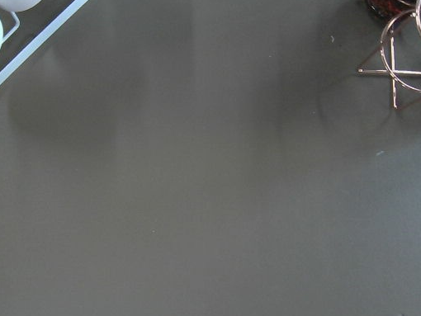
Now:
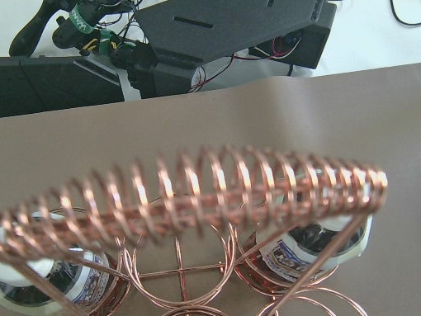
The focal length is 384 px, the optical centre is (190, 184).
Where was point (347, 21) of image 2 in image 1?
out of view
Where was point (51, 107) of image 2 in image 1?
out of view
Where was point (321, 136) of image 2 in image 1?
out of view
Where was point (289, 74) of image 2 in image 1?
out of view
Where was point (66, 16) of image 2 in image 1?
out of view
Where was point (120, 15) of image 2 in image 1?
out of view
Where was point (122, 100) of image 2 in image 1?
out of view
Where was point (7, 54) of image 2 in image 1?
out of view
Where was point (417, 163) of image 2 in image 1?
out of view
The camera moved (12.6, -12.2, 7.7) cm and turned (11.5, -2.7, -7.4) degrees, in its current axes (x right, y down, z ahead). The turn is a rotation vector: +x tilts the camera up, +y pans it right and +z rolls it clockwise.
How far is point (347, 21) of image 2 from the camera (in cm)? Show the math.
Same point in image 1: out of view, so can't triangulate
Depth ~ 67.3 cm
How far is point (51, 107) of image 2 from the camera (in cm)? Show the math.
Same point in image 1: out of view, so can't triangulate
Depth ~ 51.8 cm
